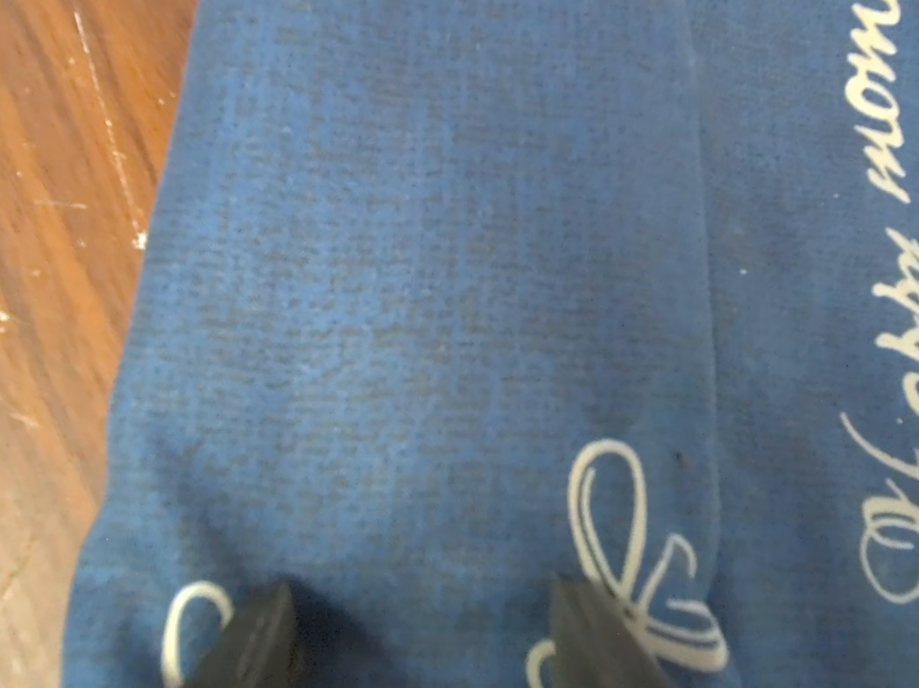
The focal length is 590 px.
Before approaching the fabric at column 560, row 308, the arm must first move 31 mm to the right and 38 mm up.
The camera depth at the fabric at column 560, row 308 is 104 mm.
